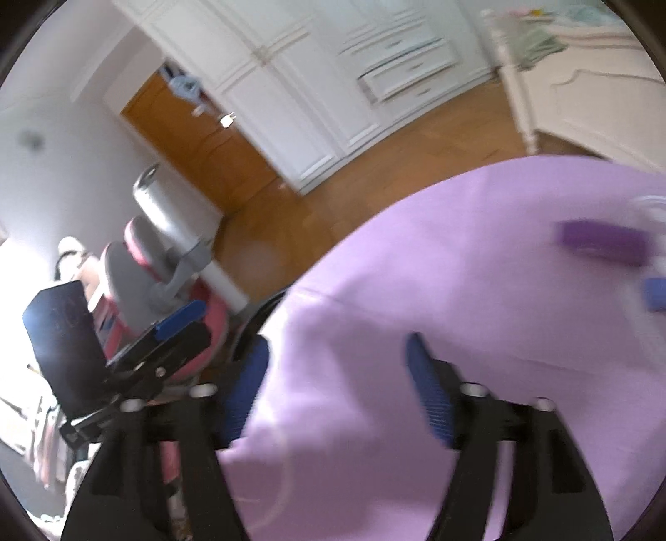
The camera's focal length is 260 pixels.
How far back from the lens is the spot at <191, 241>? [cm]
68.0 cm.
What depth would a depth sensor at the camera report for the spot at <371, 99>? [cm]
156.7 cm.
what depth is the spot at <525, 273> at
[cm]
14.9 cm.
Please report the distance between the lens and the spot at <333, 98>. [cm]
151.3 cm.
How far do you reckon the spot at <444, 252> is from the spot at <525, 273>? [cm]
7.1 cm.
